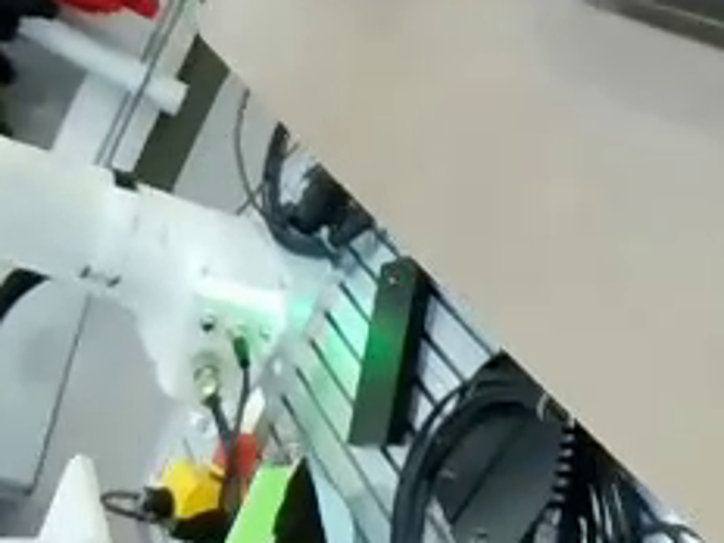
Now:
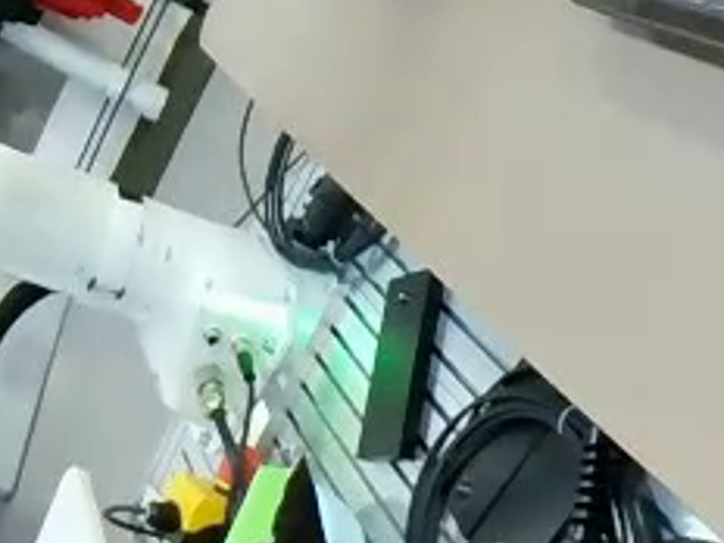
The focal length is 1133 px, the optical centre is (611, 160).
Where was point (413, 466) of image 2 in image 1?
[401, 451]
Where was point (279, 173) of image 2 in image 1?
[276, 161]
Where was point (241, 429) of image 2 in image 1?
[236, 415]
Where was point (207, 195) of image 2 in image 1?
[213, 185]
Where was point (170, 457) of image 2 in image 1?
[170, 444]
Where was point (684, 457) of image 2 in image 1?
[640, 435]
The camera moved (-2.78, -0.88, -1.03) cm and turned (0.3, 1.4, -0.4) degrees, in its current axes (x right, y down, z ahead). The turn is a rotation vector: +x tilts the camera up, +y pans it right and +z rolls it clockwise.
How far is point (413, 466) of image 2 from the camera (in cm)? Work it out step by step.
In image 1: (401, 451)
Lens distortion: too large to triangulate
Depth ~ 80.3 cm
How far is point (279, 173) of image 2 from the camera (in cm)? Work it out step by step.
In image 1: (276, 161)
Lens distortion: too large to triangulate
Depth ~ 109.6 cm
